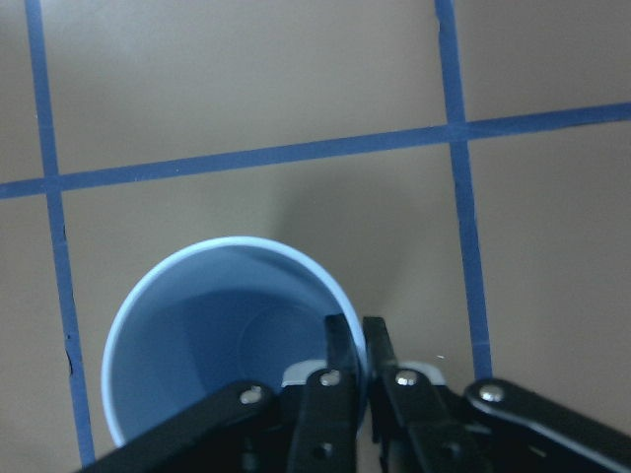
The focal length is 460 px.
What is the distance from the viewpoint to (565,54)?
0.241 metres

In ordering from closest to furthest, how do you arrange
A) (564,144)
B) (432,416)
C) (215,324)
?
(432,416)
(215,324)
(564,144)

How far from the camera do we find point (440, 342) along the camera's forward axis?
255mm

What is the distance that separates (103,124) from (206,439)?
0.230 meters

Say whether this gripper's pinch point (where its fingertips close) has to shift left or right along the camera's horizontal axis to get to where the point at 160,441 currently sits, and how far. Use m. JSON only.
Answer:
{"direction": "left", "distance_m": 0.044}

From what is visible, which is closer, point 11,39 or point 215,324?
point 215,324

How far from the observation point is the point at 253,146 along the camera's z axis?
261 mm

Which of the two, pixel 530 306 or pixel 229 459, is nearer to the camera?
pixel 229 459

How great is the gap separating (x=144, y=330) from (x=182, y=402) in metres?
0.039

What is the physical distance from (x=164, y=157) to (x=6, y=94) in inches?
4.18

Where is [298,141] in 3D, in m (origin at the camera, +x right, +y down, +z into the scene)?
(-0.014, -0.052, 0.258)

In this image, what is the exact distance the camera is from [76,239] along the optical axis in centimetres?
27.5

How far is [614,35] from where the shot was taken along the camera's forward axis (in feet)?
0.780

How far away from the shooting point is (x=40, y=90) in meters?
0.273

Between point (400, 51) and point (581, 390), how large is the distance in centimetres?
20.8

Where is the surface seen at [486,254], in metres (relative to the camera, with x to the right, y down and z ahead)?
(0.088, 0.011, 0.250)

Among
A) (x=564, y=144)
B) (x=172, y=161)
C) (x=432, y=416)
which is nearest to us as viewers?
(x=432, y=416)

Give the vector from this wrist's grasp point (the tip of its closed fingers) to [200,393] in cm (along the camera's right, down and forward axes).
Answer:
(-6.7, 3.3, 4.8)

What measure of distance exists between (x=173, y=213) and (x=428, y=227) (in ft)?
0.478

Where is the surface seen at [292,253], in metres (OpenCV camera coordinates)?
(-0.011, 0.007, 0.165)

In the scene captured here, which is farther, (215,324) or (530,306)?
(530,306)

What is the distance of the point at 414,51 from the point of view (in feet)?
0.816

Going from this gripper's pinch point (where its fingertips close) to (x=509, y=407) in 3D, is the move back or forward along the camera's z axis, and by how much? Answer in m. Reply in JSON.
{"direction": "back", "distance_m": 0.057}

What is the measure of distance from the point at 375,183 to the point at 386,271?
4.9cm

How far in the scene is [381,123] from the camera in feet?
0.829

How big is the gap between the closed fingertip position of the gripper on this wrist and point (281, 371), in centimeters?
9.8

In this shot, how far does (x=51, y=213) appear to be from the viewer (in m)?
0.276
